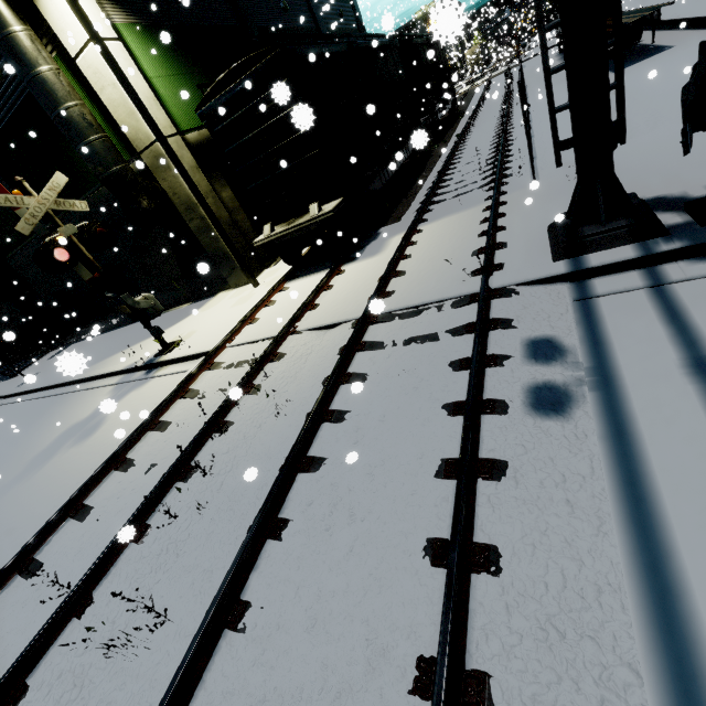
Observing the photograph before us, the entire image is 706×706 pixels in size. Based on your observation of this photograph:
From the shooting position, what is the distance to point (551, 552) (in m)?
2.59

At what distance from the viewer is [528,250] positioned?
5.95m

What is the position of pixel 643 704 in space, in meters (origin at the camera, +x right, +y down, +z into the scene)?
(1.59, 1.92, 1.93)

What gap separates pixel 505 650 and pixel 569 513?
1.08m

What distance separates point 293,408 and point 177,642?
2.91m

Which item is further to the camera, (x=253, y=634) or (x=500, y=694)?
(x=253, y=634)

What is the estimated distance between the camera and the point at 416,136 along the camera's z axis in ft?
10.4

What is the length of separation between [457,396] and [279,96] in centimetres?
338

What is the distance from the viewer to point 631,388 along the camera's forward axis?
347cm

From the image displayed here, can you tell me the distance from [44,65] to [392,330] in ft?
37.7

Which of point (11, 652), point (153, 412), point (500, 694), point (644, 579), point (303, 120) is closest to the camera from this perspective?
point (303, 120)

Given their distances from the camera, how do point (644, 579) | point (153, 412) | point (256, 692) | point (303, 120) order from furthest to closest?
point (153, 412) → point (256, 692) → point (644, 579) → point (303, 120)

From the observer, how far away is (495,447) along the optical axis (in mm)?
3396

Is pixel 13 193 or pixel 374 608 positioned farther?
pixel 13 193

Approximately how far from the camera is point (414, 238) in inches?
352

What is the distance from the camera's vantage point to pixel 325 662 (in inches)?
103

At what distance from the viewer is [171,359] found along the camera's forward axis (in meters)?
9.91

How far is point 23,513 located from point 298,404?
6.40 m

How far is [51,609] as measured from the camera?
4398 mm

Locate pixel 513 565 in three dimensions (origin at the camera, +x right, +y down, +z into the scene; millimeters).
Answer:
(1179, 1560, 2594)

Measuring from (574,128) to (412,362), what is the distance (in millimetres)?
3755

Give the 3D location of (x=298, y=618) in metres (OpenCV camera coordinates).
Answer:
(-0.46, 2.23, 2.97)

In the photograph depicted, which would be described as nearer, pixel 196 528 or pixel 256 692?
pixel 256 692
